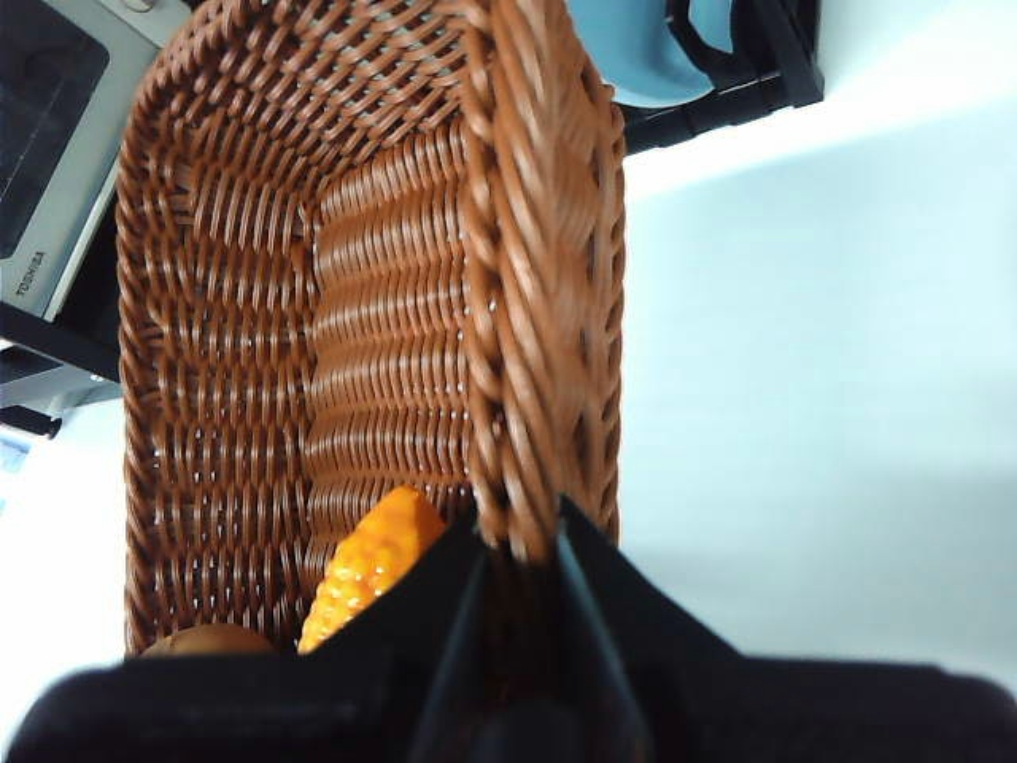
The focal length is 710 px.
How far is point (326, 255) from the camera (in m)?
0.26
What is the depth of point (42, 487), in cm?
85.4
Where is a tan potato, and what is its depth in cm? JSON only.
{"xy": [199, 641], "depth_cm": 22.0}
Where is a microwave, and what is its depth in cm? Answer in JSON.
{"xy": [48, 96], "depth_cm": 60.9}
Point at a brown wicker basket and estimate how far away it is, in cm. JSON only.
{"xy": [383, 256], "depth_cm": 23.3}
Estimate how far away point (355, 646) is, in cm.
8.0
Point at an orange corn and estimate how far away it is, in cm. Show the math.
Pixel: (369, 574)
Edge pixels: (298, 641), (426, 500)
Size in pixels = sqrt((426 - 298)^2 + (641 - 500)^2) = 190 px
True size: about 5.3 cm
Distance from the camera = focal length * true size / size in pixels = 710 * 5.3 / 190 = 19.8 cm
